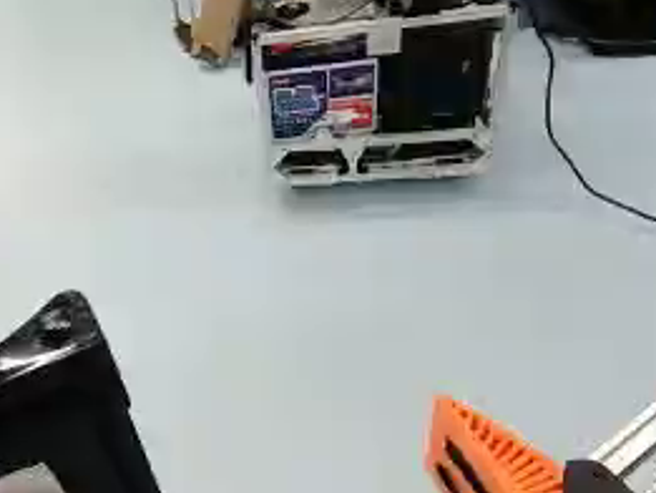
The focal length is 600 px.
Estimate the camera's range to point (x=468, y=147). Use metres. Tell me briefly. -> 1.61 m, roughly.
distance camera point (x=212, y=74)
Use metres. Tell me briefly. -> Looks like 2.34 m.
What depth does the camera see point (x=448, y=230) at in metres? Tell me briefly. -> Its depth is about 1.53 m.
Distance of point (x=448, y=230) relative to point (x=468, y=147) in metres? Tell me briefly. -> Close to 0.23 m.
